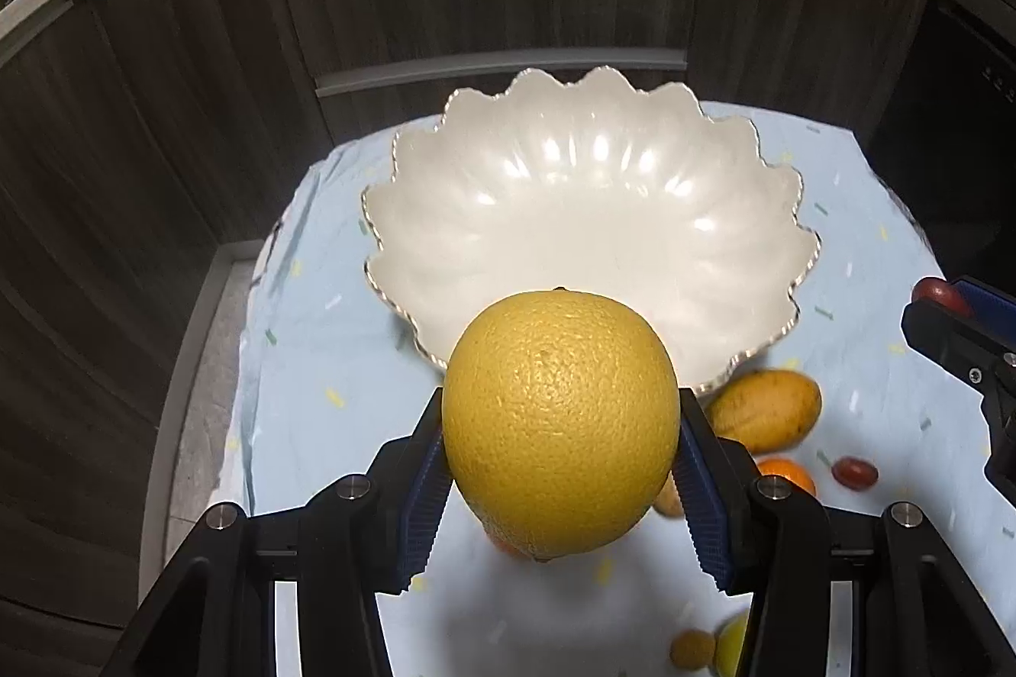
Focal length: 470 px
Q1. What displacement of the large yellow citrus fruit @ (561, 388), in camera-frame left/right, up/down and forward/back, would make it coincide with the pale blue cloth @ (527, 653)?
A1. left by 1.7 cm, then down by 16.7 cm, then forward by 9.6 cm

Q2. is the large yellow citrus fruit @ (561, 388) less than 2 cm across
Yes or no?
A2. no

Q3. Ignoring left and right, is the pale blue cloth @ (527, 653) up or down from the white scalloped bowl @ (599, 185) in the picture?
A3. down

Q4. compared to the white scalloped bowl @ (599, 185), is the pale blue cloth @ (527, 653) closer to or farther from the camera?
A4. closer

